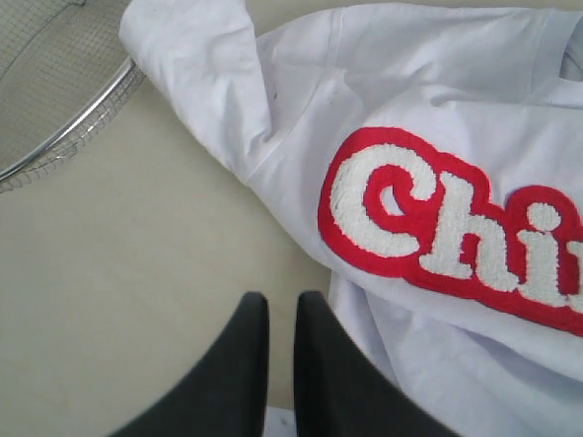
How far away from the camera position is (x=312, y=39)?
346mm

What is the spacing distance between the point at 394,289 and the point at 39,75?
346 mm

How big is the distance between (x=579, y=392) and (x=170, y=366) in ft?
0.709

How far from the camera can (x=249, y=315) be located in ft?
0.335

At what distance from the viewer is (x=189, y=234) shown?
325 millimetres

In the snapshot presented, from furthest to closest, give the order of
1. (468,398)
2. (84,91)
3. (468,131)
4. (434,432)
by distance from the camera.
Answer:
(84,91), (468,131), (468,398), (434,432)

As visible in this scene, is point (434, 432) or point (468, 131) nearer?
point (434, 432)

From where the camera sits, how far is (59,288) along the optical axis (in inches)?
12.93

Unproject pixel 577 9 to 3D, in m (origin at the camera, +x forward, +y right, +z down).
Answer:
(0.338, 0.199, -0.146)

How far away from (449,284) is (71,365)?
23.1 centimetres

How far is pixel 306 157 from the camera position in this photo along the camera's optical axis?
288 mm

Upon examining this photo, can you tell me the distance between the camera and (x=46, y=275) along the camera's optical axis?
33.4 cm

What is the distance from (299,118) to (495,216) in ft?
0.417

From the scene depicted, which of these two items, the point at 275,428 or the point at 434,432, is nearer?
the point at 434,432

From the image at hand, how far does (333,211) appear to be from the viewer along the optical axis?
264 millimetres

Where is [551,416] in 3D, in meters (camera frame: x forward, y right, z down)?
(0.234, 0.121, 0.092)

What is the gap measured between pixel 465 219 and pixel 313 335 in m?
0.203

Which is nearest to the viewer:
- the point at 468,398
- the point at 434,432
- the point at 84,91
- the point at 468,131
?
the point at 434,432

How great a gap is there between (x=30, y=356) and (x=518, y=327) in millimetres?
287

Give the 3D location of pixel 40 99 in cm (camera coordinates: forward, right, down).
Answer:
(39.8, -20.7, -9.9)

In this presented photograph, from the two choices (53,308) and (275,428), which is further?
(53,308)

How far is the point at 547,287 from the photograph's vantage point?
255 millimetres

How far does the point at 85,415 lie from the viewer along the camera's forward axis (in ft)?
0.965
